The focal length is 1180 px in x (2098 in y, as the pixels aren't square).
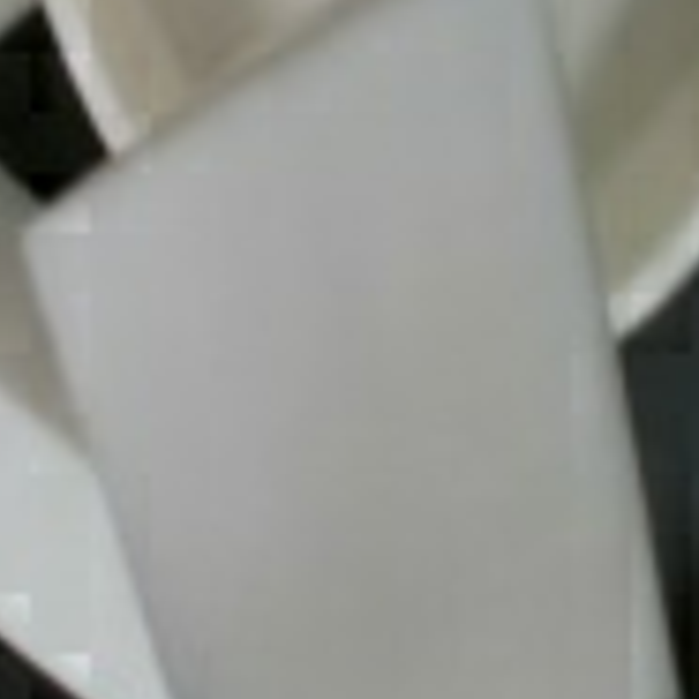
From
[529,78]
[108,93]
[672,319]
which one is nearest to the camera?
[529,78]

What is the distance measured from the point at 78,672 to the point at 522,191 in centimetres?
10.6

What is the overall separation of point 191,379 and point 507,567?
0.075 feet

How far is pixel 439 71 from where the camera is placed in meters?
0.074

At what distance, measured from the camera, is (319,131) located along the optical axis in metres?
0.075

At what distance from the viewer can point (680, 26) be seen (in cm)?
15.3

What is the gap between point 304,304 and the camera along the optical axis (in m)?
0.078

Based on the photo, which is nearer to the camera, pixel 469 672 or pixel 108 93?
pixel 469 672

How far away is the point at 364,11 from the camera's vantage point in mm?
74

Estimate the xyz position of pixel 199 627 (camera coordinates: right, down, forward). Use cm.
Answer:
(-1.1, 1.1, 8.6)

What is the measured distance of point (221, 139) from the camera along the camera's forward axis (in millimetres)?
76

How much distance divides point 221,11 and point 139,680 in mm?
53

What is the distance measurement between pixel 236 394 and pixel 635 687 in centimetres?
3.1

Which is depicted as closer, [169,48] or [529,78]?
[529,78]

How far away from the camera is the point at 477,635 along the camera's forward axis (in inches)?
3.32

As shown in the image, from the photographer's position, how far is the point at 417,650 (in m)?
0.085

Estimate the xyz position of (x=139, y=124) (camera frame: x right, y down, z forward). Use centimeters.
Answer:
(-2.5, -1.5, 14.2)

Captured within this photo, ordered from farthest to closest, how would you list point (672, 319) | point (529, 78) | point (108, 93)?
point (672, 319) > point (108, 93) > point (529, 78)

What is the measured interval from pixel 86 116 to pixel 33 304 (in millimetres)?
20

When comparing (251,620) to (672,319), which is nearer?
(251,620)

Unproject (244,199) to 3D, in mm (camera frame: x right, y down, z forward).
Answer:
(-7, -5, 77)

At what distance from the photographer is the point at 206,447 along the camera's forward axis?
82 millimetres
